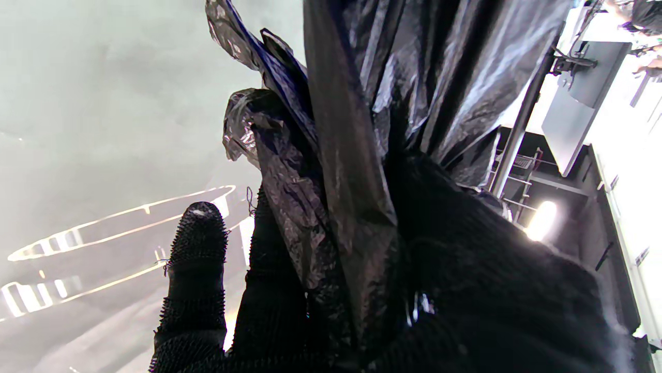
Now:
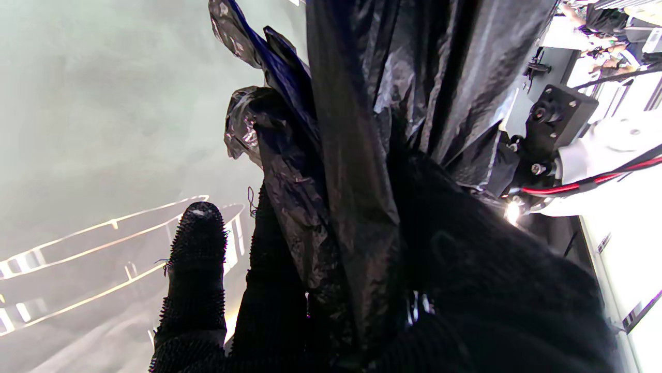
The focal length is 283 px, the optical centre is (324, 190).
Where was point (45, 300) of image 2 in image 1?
[81, 278]
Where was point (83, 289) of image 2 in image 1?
[116, 270]
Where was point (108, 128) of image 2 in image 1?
[144, 115]
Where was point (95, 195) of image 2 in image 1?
[130, 180]
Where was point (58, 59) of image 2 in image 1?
[100, 46]
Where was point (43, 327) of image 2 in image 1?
[78, 303]
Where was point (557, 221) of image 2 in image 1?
[591, 229]
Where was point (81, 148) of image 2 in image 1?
[119, 133]
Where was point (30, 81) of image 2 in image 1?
[74, 66]
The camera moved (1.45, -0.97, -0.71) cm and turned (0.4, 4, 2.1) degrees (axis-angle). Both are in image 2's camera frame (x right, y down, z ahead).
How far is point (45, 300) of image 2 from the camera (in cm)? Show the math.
In image 1: (81, 278)
Lens distortion: small
Without the rotation = (81, 278) rotated by (-0.4, -4, -2.1) degrees = (48, 296)
Shift in y = 296 - 300 = -4 px, too small to triangulate
Depth by eye ≈ 43.8 cm
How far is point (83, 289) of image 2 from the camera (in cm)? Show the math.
In image 1: (116, 270)
Lens distortion: small
Without the rotation = (116, 270) rotated by (-0.4, -4, -2.1) degrees = (87, 285)
Shift in x = 87 - 83 = 4 px, too small to triangulate
Depth by eye ≈ 47.4 cm
